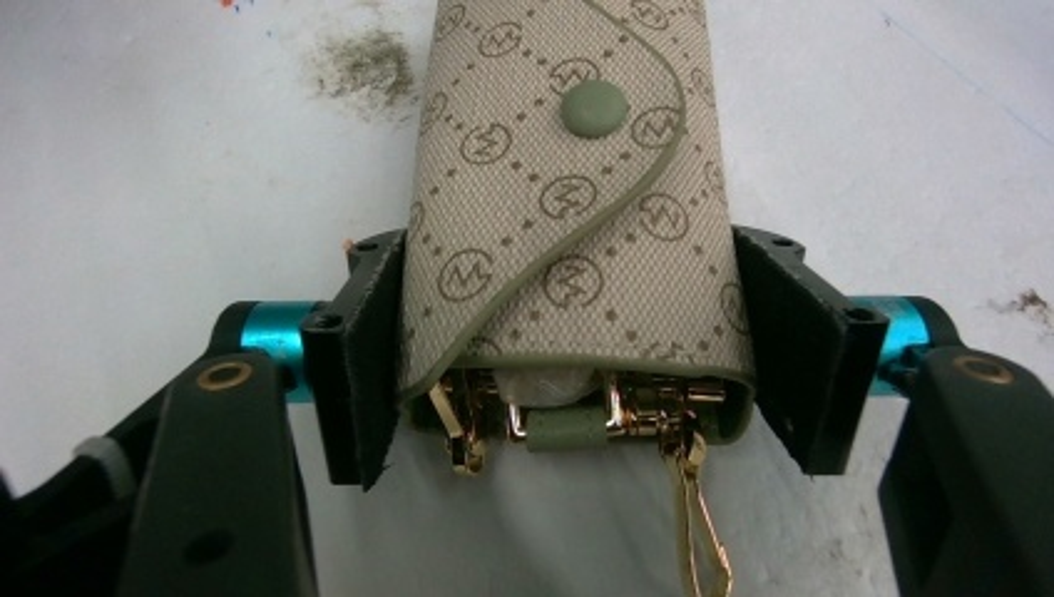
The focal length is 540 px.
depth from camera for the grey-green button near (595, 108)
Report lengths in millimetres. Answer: Somewhere near 80 millimetres.
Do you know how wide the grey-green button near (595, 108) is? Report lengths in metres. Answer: Best guess: 0.010 metres.
